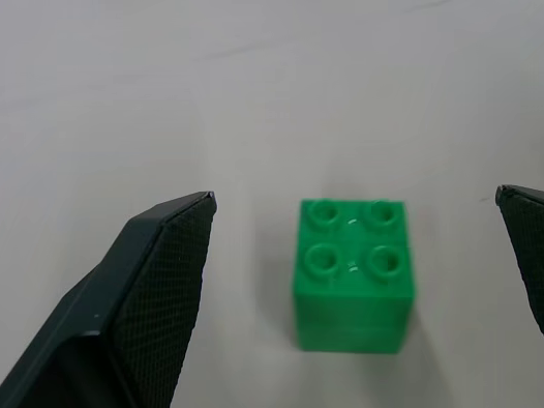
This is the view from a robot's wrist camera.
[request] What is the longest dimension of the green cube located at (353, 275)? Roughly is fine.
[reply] 5 cm
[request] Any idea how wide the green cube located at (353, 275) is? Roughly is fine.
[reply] 3 cm
